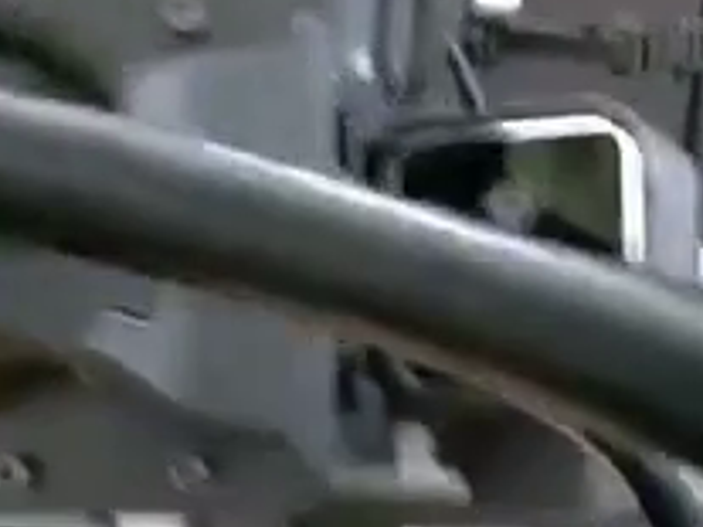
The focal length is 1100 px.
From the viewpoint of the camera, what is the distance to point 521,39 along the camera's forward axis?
1.131 meters

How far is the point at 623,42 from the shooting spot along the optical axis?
43.33 inches

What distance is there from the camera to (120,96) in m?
0.139

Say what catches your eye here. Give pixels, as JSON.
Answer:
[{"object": "thick black robot cable", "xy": [487, 249]}, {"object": "thin cord", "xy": [653, 494]}]

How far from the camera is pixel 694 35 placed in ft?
3.900

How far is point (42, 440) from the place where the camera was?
0.156 metres

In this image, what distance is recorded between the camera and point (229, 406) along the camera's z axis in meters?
0.144

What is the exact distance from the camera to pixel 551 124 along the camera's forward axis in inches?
6.88
